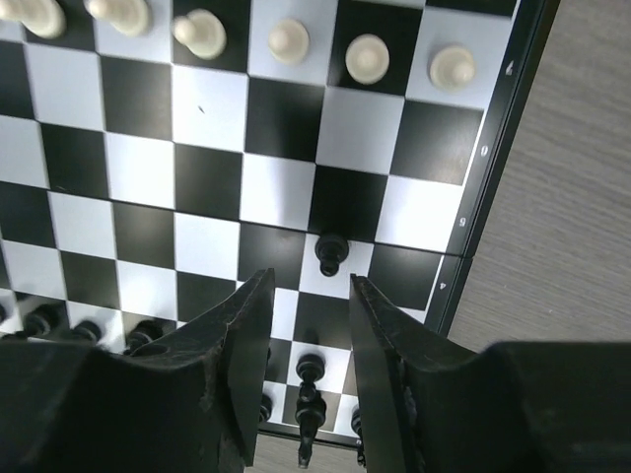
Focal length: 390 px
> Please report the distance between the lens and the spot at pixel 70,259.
About 19.7 centimetres.
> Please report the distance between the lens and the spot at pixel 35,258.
About 20.0 centimetres.
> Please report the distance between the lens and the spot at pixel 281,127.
About 16.0 centimetres.
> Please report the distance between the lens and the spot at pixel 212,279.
About 19.3 centimetres.
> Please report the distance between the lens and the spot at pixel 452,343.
About 8.0 centimetres.
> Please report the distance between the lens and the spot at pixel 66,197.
About 18.3 centimetres.
